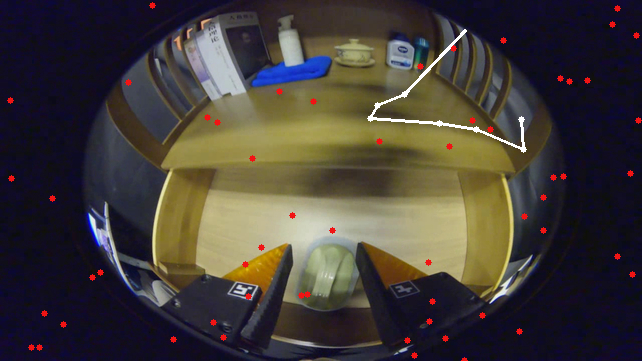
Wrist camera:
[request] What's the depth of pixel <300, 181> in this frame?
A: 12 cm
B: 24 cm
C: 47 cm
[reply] B
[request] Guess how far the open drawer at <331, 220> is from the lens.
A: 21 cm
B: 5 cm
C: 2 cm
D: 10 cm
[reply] A
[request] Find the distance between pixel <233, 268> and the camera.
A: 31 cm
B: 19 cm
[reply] B
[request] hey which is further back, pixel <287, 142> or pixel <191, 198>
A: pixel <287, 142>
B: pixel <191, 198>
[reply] B
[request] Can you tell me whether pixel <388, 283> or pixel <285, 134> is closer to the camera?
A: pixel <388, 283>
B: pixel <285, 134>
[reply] A
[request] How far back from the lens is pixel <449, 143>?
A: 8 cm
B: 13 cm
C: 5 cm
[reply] B
